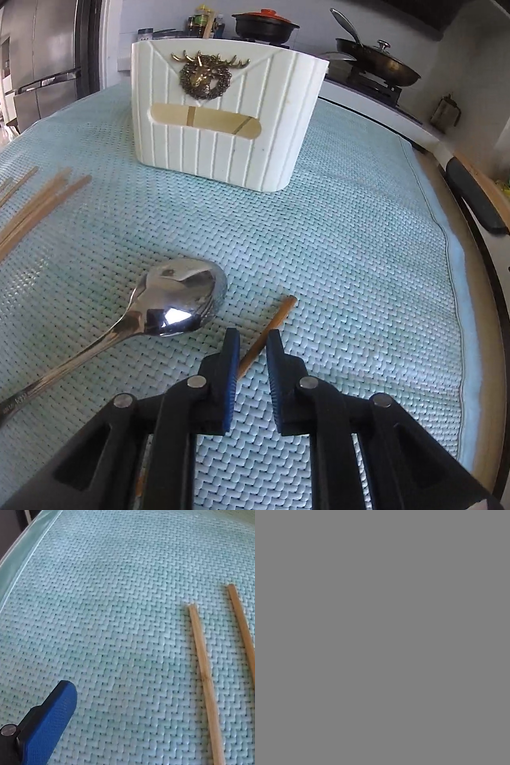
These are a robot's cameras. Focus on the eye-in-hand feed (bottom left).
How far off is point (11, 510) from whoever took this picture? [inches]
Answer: 24.9 in
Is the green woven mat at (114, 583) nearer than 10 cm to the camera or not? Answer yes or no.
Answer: No
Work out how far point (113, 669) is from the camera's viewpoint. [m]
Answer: 0.149 m
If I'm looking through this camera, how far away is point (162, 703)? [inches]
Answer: 5.3 in
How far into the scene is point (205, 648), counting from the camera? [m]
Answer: 0.152 m
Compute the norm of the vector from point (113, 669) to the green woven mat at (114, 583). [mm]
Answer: 78 mm
